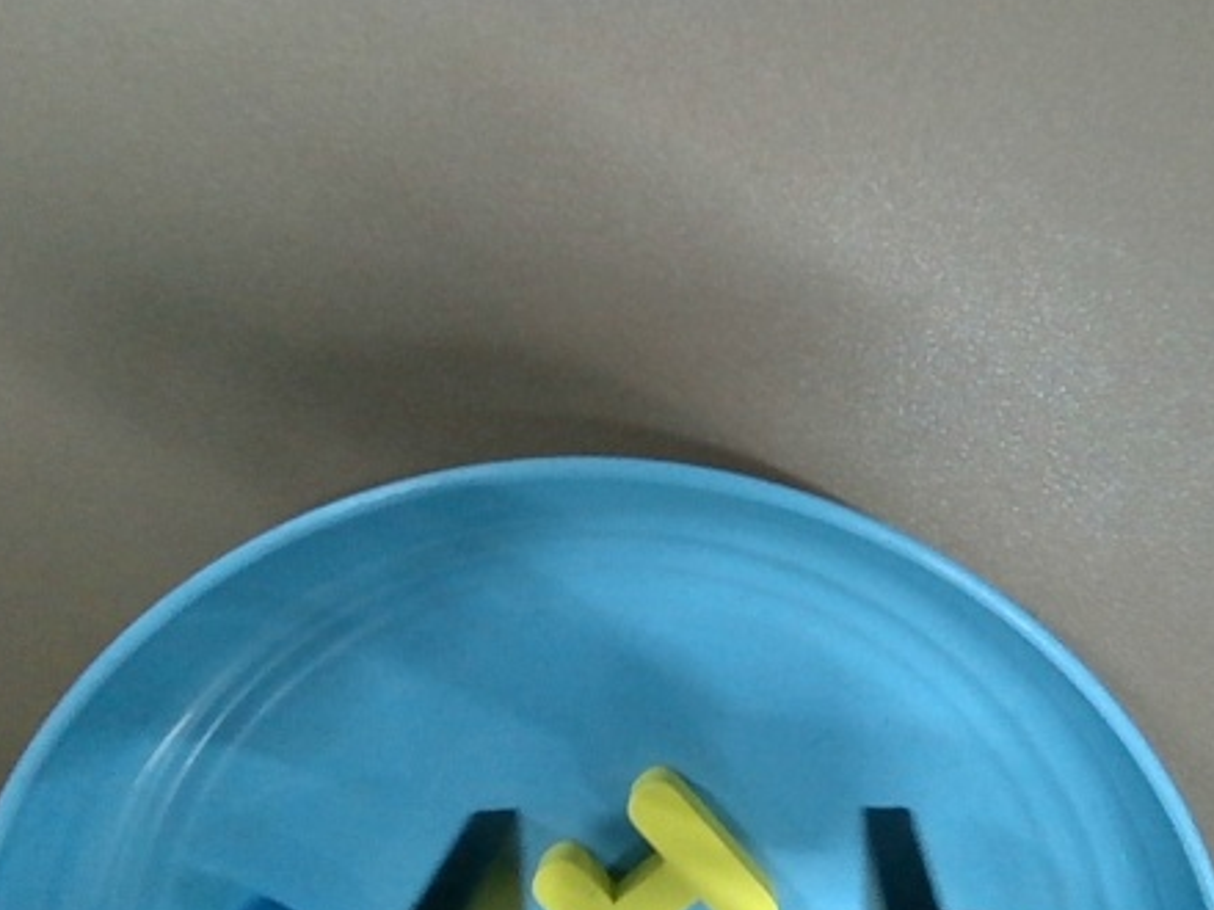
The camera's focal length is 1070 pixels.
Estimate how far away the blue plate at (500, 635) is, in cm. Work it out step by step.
Physical size ≈ 16.9 cm
Edge pixels: (6, 791), (1173, 791)
Size in pixels = 1173 - 6 = 1167 px
Distance from the camera = focal length × physical size / size in pixels = 1070 × 16.9 / 1167 = 15.5 cm
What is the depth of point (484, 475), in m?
0.146
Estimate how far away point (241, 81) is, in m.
0.164
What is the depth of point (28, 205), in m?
0.166
